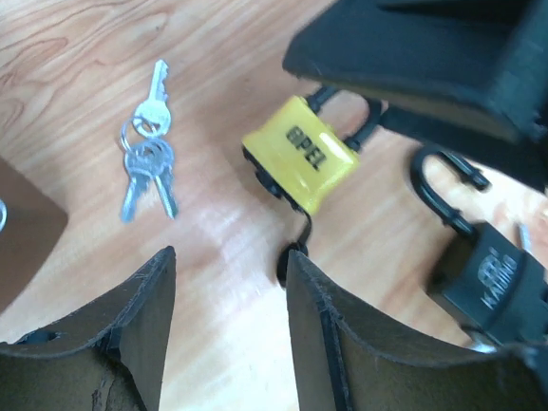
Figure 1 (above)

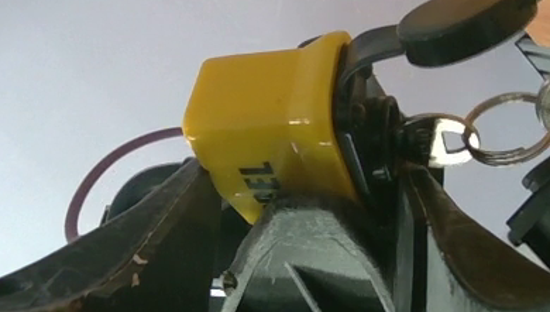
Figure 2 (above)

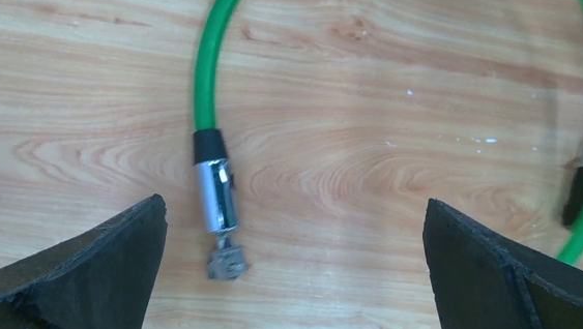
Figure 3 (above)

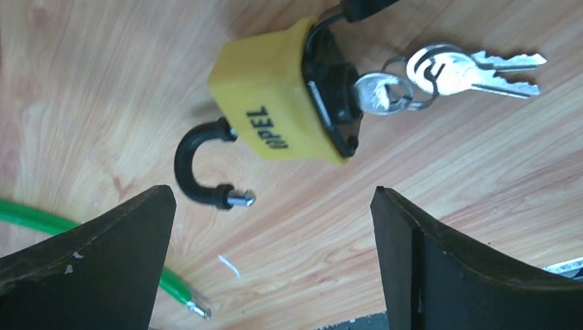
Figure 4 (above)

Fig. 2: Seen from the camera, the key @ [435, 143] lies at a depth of 141 millimetres.
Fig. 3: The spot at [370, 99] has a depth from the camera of 297 millimetres.
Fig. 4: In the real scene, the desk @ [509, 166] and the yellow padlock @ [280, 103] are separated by 103 millimetres, point to point.
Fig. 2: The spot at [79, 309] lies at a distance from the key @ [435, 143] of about 94 millimetres.
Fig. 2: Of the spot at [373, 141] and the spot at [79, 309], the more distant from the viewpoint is the spot at [373, 141].
